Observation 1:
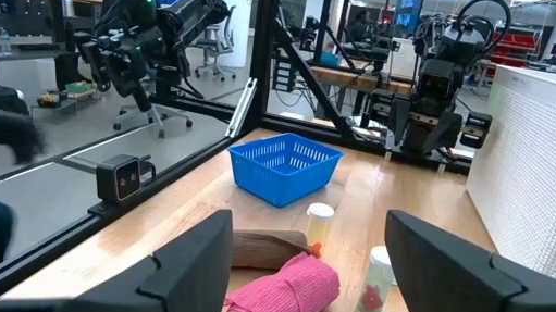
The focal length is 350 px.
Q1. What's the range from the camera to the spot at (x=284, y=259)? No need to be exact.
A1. ~342 mm.

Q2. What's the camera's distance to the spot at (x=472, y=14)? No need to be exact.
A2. ~561 mm.

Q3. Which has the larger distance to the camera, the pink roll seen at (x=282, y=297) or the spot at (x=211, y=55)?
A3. The spot at (x=211, y=55).

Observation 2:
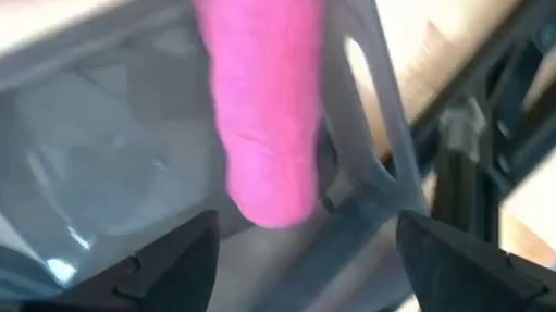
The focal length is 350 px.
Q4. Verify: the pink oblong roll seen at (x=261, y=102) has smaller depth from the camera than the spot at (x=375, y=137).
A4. Yes.

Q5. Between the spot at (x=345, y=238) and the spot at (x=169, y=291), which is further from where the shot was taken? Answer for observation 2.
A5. The spot at (x=345, y=238).

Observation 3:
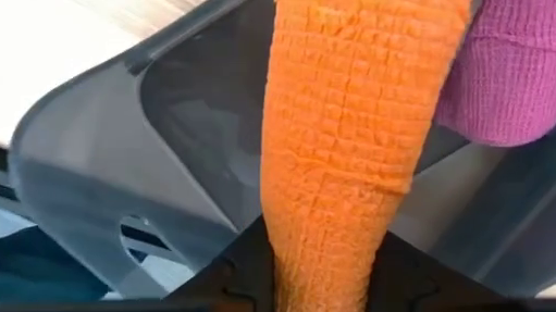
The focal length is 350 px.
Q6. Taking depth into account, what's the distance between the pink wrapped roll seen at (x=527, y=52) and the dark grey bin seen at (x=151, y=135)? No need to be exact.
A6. ~155 mm.

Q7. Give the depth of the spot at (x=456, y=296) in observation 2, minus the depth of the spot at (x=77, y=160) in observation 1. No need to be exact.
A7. -2437 mm.

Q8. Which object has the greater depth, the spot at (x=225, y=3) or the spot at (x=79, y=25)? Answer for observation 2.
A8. The spot at (x=79, y=25).

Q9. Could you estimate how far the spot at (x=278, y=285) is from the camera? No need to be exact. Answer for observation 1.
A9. ~268 mm.

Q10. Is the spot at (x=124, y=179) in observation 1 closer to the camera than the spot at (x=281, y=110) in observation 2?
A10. No.

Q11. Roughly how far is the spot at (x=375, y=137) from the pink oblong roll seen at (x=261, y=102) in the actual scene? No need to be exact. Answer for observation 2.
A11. ~96 mm.

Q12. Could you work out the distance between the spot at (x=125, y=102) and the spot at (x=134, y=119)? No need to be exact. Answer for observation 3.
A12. ~8 mm.

